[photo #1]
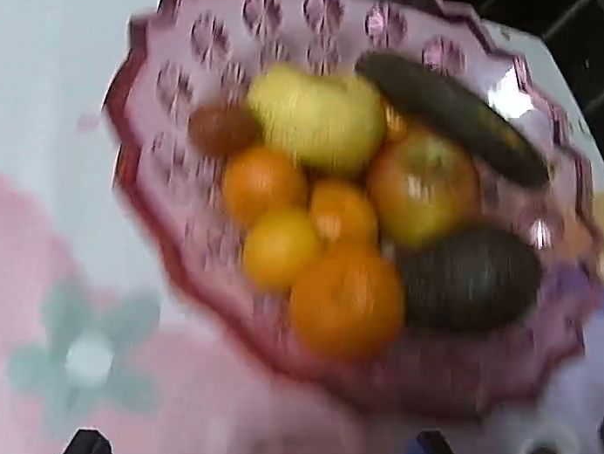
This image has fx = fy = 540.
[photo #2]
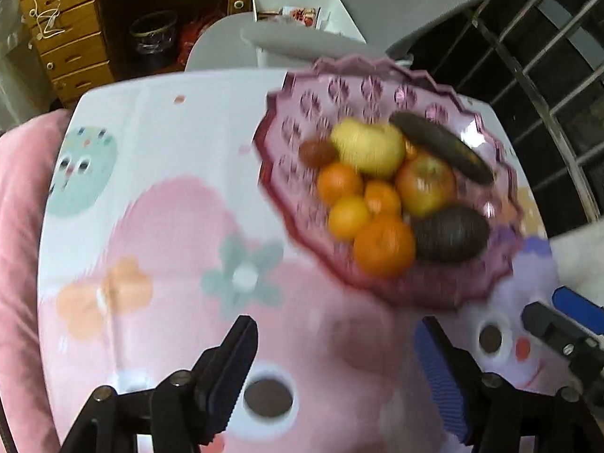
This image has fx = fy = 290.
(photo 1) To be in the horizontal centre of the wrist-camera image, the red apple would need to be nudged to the left.
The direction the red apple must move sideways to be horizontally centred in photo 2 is left.
